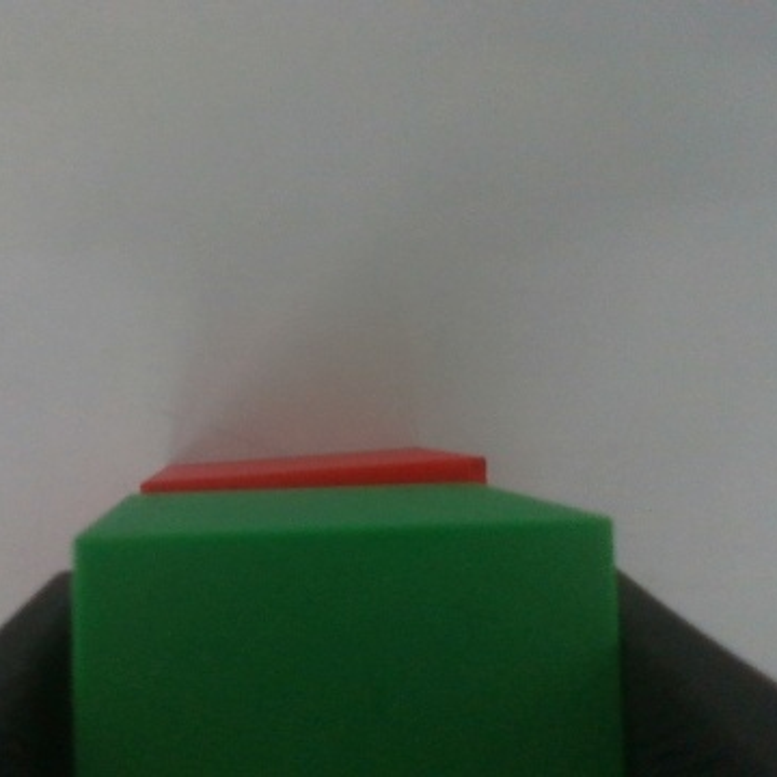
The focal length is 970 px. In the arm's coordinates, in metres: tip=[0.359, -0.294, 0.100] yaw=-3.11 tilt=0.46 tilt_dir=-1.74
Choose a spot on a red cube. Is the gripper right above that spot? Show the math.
Red cube: at (318, 469)
Going straight down, the gripper lands at: (347, 628)
Error right in the picture ≈ 0.003 m
Error up in the picture ≈ 0.018 m
Picture right, in the arm's axes = (cos(yaw), sin(yaw)) = (cos(-3.11), sin(-3.11)) = (-1.000, -0.032)
Picture up, in the arm's axes = (-sin(yaw), cos(yaw)) = (0.032, -1.000)
Move = error right · picture right + error up · picture up = 0.003 · (-1.000, -0.032) + 0.018 · (0.032, -1.000) = (-0.002, -0.018) m
Goal = tip + move = (0.359, -0.294) + (-0.002, -0.018) = (0.357, -0.312) m
Length of the move = √((-0.002)² + (-0.018)²) = 0.018 m
Lined up (within 0.02 m)? 0.018 < 0.02, so yes
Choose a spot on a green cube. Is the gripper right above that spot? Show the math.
Green cube: at (346, 646)
Going straight down, the gripper lands at: (347, 628)
Error right in the picture ≈ -0.004 m
Error up in the picture ≈ 0.002 m
Picture right, in the arm's axes = (cos(yaw), sin(yaw)) = (cos(-3.11), sin(-3.11)) = (-1.000, -0.032)
Picture up, in the arm's axes = (-sin(yaw), cos(yaw)) = (0.032, -1.000)
Move = error right · picture right + error up · picture up = -0.004 · (-1.000, -0.032) + 0.002 · (0.032, -1.000) = (0.004, -0.002) m
Goal = tip + move = (0.359, -0.294) + (0.004, -0.002) = (0.363, -0.296) m
Length of the move = √(0.004² + (-0.002)²) = 0.004 m
Lined up (within 0.02 m)? 0.004 < 0.02, so yes
